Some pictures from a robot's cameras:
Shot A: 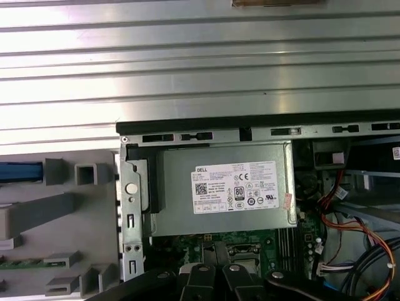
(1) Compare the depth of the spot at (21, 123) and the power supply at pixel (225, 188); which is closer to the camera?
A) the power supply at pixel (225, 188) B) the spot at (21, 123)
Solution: A
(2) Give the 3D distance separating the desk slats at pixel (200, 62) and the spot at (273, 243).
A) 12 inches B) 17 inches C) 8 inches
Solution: A
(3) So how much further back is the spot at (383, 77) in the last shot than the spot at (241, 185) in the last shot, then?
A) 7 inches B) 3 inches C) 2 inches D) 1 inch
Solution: A
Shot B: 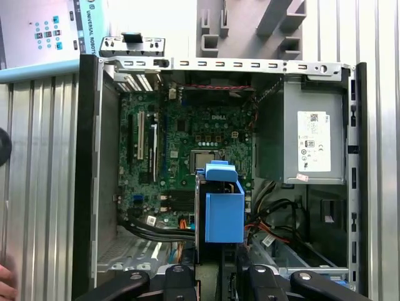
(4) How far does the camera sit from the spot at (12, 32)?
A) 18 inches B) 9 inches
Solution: A
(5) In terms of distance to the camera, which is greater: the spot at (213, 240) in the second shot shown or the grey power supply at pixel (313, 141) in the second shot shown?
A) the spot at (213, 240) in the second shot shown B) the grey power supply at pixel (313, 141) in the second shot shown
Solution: B
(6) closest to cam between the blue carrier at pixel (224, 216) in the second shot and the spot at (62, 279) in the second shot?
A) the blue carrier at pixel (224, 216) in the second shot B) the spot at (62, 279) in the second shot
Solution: A
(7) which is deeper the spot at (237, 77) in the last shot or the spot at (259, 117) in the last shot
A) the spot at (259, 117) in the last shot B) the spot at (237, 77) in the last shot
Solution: A
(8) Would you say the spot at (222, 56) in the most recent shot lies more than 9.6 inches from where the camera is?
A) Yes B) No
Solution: A
